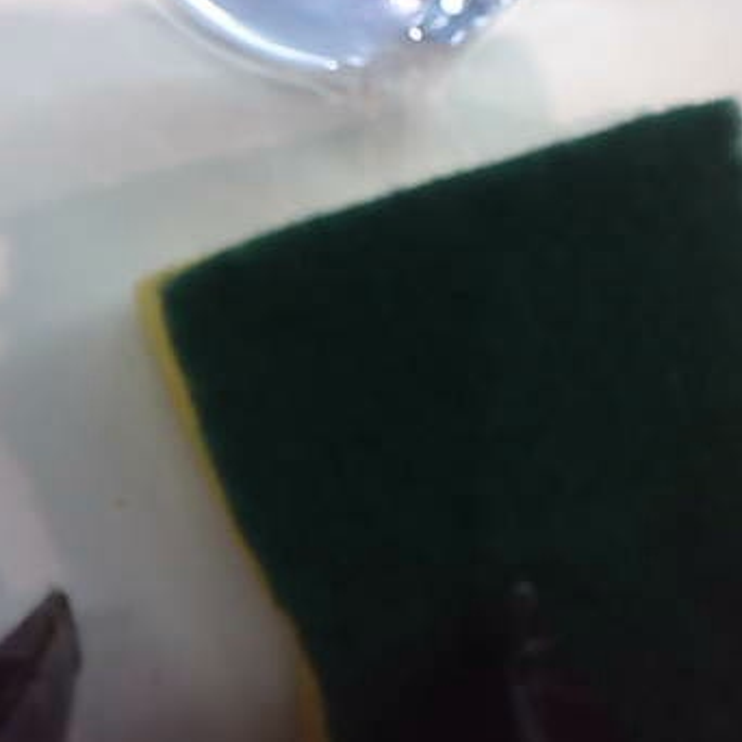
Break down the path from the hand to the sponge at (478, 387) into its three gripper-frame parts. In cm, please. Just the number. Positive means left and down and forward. [-2.1, -0.4, +3.4]
